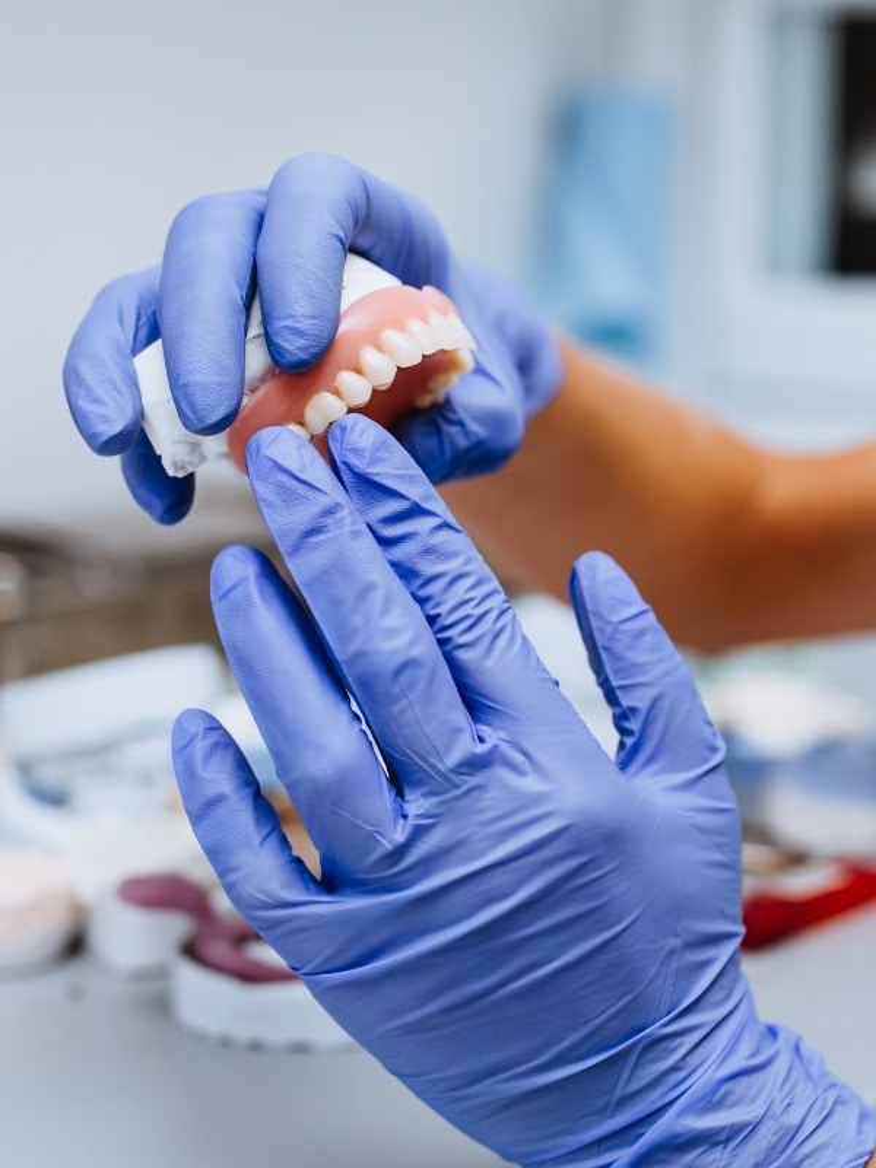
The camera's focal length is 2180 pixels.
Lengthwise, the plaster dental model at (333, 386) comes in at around 8.0 centimetres.
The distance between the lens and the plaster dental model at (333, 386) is 51.5 centimetres.
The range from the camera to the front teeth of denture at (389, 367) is 51.7 centimetres.
